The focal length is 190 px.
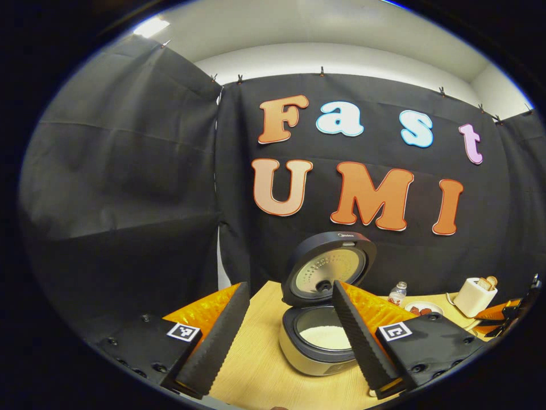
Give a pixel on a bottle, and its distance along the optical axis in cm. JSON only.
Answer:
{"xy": [396, 293], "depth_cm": 45.5}

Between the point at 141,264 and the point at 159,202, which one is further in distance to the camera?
the point at 159,202

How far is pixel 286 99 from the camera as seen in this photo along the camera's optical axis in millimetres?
826

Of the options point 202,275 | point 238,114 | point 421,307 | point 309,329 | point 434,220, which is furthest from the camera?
point 238,114

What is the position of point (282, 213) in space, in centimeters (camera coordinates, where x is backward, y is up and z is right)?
(-86.9, -4.5, 4.5)

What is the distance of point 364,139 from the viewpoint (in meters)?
0.712

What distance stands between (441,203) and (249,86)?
129.5cm

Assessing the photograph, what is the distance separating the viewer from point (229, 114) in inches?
37.58

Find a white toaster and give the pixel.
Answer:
(476, 296)

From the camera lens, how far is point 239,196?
38.76 inches

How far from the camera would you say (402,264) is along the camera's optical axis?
0.662 meters

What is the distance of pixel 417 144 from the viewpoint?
61.9 centimetres

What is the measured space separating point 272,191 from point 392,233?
24.19 inches

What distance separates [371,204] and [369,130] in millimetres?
402

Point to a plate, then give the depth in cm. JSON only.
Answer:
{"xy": [422, 306], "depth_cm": 46.9}

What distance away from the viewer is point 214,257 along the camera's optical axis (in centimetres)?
97.4

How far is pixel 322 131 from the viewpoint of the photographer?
2.549ft

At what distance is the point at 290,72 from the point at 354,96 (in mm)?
439

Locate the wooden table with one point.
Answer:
(259, 370)

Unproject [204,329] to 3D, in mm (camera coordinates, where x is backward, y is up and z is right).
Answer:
(-73, -77, -40)

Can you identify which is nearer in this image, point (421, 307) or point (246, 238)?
point (421, 307)
